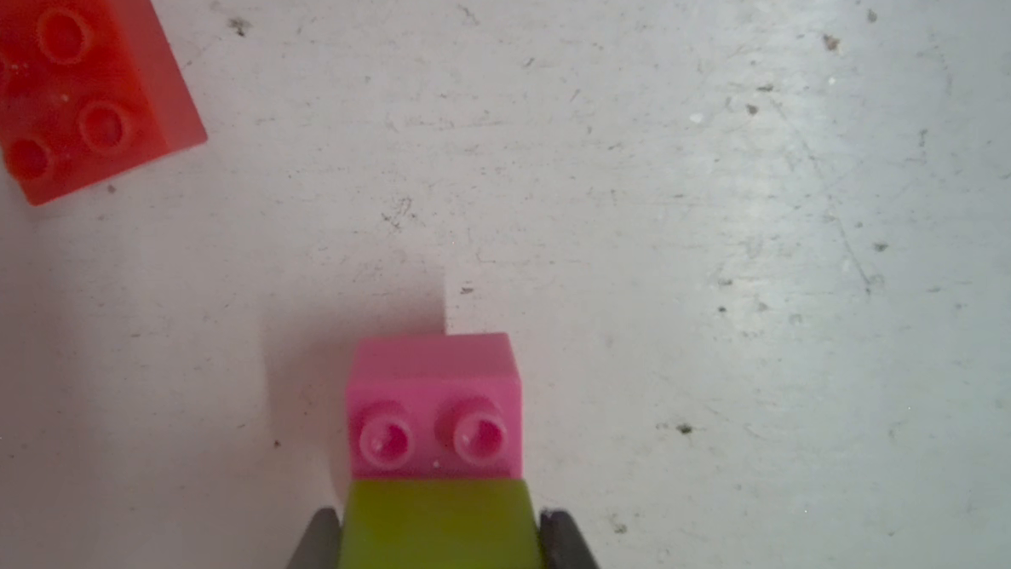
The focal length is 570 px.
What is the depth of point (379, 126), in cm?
12.7
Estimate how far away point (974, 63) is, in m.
0.124
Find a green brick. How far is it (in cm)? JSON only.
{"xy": [441, 549], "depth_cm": 8.0}
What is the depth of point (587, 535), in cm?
15.1
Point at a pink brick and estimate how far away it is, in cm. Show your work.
Position in the image: (436, 393)
Edge pixels: (347, 405), (520, 405)
Size in pixels = 520 − 347 = 173 px
Real size ≈ 2.9 cm
Depth = focal length × real size ÷ size in pixels = 570 × 2.9 ÷ 173 = 9.6 cm
